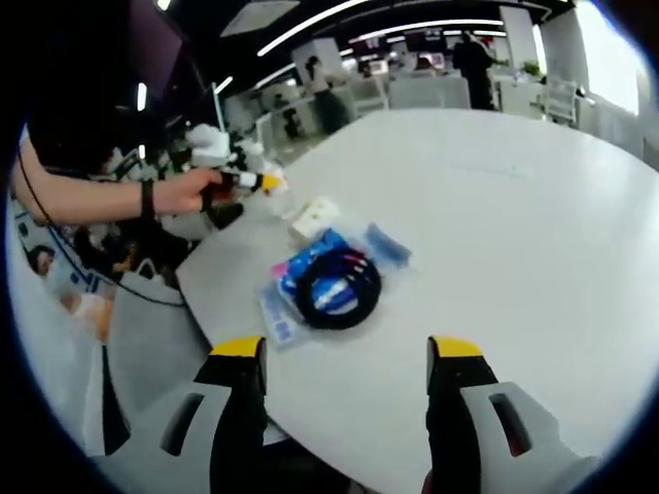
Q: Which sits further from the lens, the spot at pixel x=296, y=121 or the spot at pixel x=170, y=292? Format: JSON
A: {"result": "spot at pixel x=296, y=121"}
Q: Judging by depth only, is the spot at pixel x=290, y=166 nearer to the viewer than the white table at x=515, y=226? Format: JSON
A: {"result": false}
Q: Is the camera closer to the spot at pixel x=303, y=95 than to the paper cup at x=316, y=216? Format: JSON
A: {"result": false}
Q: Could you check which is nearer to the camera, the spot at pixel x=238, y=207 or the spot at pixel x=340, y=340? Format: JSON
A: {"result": "spot at pixel x=340, y=340"}
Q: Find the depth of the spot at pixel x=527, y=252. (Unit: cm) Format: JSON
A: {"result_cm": 22.2}
